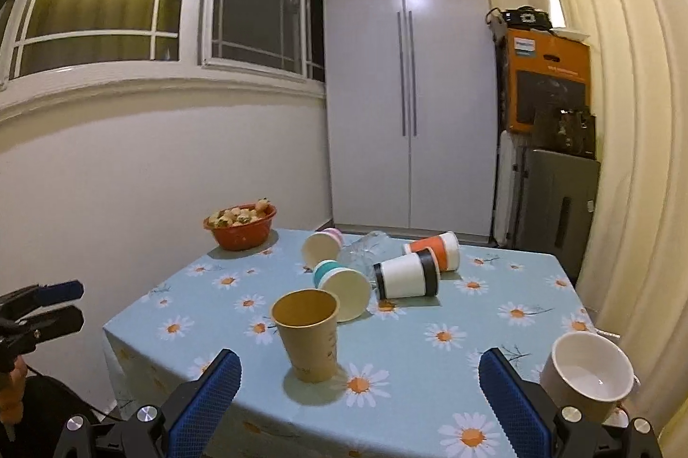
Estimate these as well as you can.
width of the brown paper cup located at (x=303, y=315) (centimeters)? Number only.
5.5
From this vantage point, how far off is the beige mug located at (x=587, y=373) (centimeters)? Number only.
24.4
depth of the brown paper cup located at (x=303, y=315)
Answer in centimeters. Number only.
32.2
From the camera, how far is the teal-banded cup located at (x=351, y=289) (centimeters)? Number only.
39.8
How long does the brown paper cup located at (x=303, y=315) measure from end to end (centimeters)? Number only.
10.1
